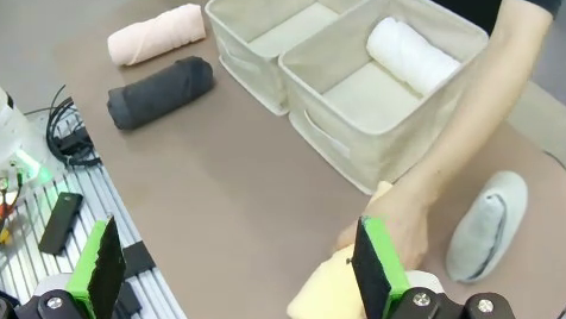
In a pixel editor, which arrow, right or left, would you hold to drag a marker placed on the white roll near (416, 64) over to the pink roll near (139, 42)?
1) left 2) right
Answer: 1) left
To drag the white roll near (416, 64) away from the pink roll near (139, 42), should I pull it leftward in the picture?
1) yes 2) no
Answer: 2) no
